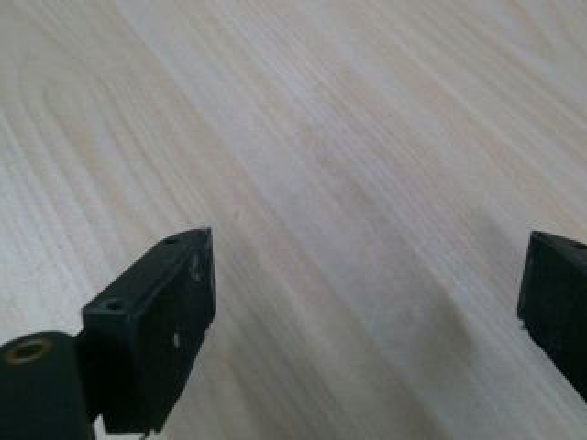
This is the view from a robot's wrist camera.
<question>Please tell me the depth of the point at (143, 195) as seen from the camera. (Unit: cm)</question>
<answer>12.8 centimetres.</answer>
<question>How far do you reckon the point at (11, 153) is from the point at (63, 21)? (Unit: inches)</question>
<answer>2.2 inches.</answer>
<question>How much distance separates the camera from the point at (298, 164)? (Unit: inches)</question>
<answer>5.2 inches.</answer>
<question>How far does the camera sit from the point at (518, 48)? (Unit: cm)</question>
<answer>15.3 centimetres.</answer>
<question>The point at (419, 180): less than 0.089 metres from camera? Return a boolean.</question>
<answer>False</answer>
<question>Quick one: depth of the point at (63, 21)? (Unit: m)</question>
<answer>0.154 metres.</answer>
